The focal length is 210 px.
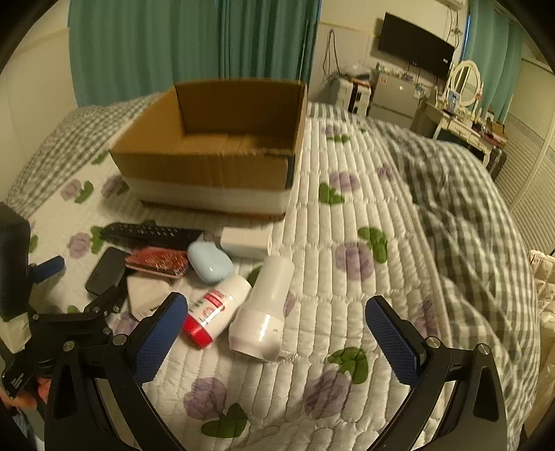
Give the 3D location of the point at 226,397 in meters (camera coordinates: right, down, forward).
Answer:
(-0.045, 0.146, 0.146)

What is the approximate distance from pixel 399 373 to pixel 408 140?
40.6 centimetres

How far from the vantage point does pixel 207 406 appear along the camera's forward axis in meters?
0.139

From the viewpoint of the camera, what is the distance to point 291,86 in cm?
27.0

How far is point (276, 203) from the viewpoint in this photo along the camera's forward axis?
0.769 ft

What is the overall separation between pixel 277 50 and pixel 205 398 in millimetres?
2327

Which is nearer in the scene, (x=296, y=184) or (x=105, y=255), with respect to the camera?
(x=105, y=255)

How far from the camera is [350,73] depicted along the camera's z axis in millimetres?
1280

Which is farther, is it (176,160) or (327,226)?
(327,226)

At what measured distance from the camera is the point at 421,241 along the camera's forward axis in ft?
0.645

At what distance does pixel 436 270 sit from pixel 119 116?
69.6 centimetres

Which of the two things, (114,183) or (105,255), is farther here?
(114,183)

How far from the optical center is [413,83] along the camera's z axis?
113.0 centimetres

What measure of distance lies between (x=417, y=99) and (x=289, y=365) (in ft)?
6.451

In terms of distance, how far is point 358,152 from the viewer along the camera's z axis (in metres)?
0.334

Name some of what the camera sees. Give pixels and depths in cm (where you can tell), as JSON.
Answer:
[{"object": "rumpled checked blanket", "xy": [468, 208]}, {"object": "white block", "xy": [246, 241], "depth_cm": 22.5}, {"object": "dresser", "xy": [461, 101]}, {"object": "white bottle", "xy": [265, 309], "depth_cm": 17.1}, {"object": "pale blue case", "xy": [210, 262], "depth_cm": 20.9}]

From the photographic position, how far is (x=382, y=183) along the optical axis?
0.277 metres

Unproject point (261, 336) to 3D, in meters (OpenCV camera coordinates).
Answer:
(-0.013, 0.082, 0.156)
